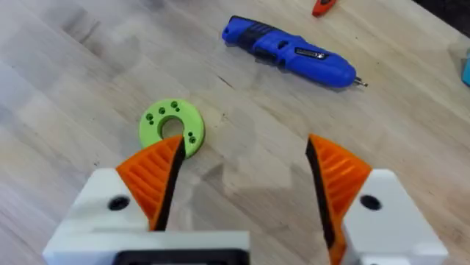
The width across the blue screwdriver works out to 50 millimetres.
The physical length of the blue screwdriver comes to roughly 196 millimetres.
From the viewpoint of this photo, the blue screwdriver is 370 millimetres away.
